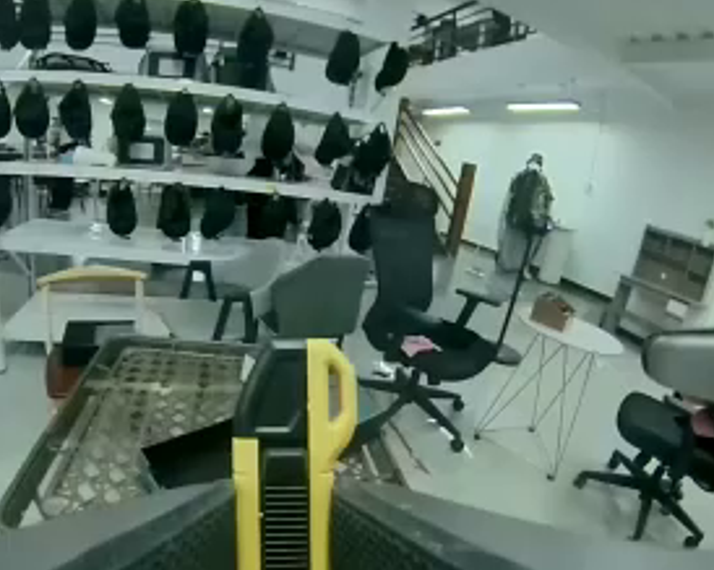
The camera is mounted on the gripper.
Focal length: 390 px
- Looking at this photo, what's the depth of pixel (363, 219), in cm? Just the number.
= 206
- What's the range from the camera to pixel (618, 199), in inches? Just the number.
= 180
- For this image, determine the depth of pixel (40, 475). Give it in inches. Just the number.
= 17
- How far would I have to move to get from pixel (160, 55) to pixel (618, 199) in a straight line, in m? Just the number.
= 5.12
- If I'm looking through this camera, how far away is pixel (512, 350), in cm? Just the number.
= 297
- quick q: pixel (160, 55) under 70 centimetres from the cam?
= No.
